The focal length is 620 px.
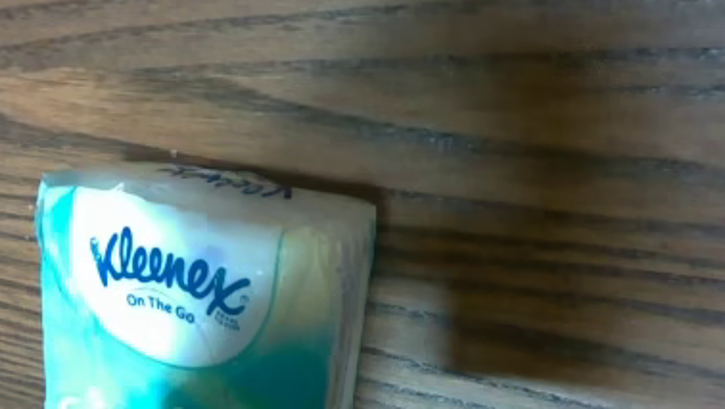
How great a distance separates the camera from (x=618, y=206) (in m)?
0.098

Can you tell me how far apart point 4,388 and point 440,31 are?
0.129 m

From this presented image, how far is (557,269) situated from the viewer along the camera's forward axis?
10.3cm

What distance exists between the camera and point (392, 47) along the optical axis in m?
0.101

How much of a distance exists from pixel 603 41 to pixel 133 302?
0.255ft

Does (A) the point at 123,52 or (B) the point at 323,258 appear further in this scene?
(A) the point at 123,52

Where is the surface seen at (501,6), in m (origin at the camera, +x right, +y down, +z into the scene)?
(0.020, -0.029, 0.096)

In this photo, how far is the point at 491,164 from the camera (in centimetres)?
10.1

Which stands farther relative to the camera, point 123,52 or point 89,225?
point 123,52

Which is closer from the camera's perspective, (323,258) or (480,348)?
(323,258)

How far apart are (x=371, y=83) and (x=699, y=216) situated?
0.053 meters

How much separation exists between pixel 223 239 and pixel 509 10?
2.11 inches

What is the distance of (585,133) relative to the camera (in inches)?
3.83

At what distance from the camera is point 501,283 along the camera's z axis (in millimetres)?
105

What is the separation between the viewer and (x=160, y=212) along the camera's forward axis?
8.7 cm

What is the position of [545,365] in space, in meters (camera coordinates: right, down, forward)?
(0.030, 0.027, 0.106)

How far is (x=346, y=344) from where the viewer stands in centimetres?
9.7

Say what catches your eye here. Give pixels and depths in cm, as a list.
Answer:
- wood-grain table (607, 87): 9.5 cm
